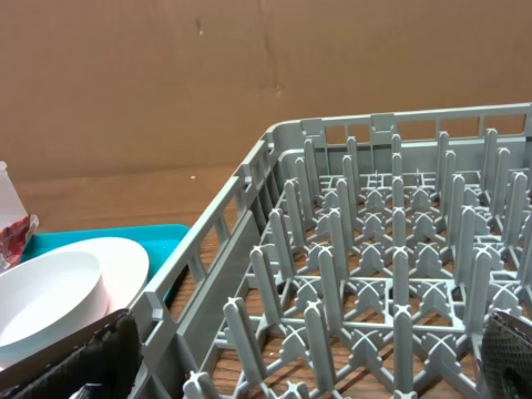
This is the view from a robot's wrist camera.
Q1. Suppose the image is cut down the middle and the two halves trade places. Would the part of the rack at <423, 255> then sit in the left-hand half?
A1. Yes.

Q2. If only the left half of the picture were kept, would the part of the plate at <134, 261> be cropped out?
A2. No.

